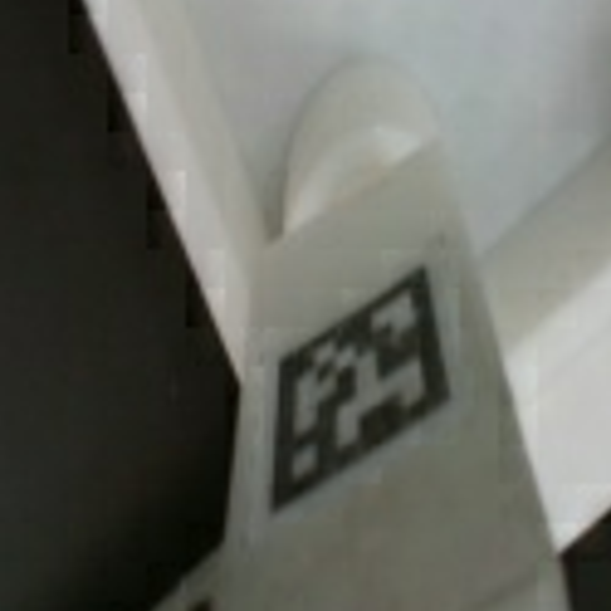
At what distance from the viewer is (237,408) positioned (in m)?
0.170

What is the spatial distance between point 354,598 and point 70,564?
0.405ft

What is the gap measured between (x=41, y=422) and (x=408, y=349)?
4.21 inches

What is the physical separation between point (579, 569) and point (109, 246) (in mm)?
114

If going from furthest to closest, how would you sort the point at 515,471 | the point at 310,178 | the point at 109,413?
the point at 109,413, the point at 310,178, the point at 515,471

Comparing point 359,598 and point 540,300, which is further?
point 540,300

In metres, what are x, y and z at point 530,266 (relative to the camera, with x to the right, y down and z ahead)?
(0.044, -0.004, 0.148)

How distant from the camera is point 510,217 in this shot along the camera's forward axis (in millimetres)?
158

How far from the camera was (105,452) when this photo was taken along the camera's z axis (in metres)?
0.173

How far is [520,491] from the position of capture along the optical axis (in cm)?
6.8

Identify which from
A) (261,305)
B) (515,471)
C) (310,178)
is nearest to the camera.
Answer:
(515,471)

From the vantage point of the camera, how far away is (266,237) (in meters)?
0.157

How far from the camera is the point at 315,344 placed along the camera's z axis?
0.099 meters

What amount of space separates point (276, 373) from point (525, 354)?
5.8cm

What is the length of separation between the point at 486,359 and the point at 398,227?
28mm

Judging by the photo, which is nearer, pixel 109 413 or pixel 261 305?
pixel 261 305

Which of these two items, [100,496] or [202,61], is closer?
[202,61]

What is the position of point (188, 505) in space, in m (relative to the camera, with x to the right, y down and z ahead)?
(-0.026, 0.025, 0.176)

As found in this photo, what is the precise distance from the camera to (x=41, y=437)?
0.563ft

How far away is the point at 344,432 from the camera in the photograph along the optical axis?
85 mm

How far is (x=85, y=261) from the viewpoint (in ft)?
0.533

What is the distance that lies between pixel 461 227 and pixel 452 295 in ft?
0.036

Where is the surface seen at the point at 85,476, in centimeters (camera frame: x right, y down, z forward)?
(-4.7, 2.1, 17.4)
